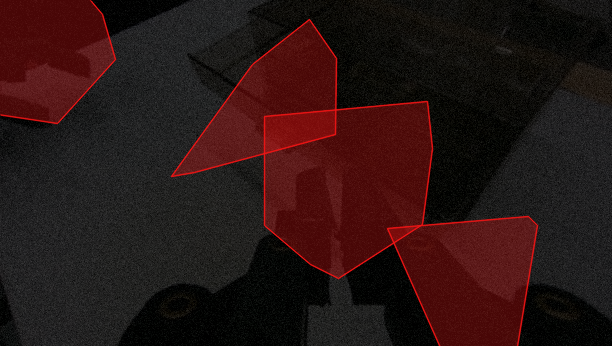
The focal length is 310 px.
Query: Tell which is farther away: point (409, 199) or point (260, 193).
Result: That would be point (260, 193).
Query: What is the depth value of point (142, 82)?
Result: Roughly 16.1 in from the viewpoint.
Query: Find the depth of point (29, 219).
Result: Somewhere near 11.2 in.
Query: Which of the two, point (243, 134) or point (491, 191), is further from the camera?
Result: It would be point (243, 134).
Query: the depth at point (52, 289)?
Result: Its depth is about 9.5 in.
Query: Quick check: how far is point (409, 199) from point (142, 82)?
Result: Just about 15.4 in.
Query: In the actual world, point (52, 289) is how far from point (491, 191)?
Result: 14.2 in
